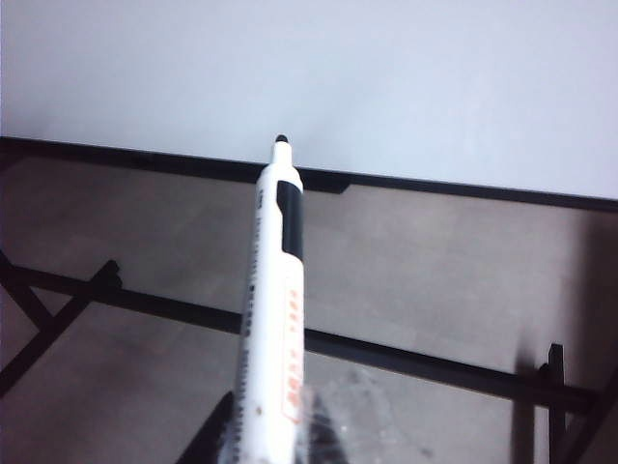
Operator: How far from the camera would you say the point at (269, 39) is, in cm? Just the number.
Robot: 43.3
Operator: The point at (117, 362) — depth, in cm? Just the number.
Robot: 120.9
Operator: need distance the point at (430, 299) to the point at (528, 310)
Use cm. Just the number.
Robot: 25.7
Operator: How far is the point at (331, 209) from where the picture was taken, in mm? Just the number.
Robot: 1656
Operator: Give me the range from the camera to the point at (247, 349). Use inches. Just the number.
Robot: 3.7
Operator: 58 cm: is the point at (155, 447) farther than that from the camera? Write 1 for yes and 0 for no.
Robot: 1
